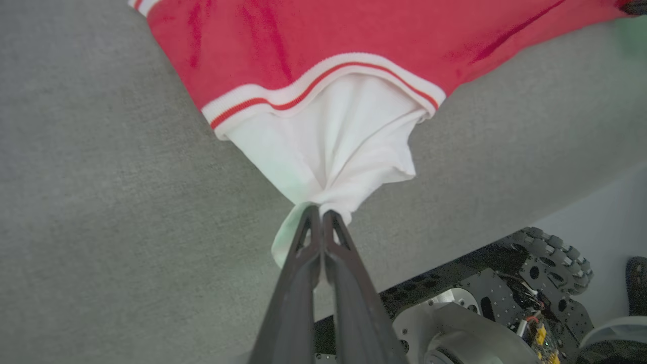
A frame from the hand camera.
The scene depth at the spot at pixel column 459, row 102 is 0.181m.
The distance from the spot at pixel column 459, row 102 to the spot at pixel column 128, row 41 is 0.216m.
The distance between the lens and the spot at pixel column 486, row 52 is 0.179m.
Between the spot at pixel column 556, row 339 and the spot at pixel column 520, row 83, the distance is 0.557m.
Along the camera's viewing axis, the spot at pixel column 128, row 41 is 0.134m out.
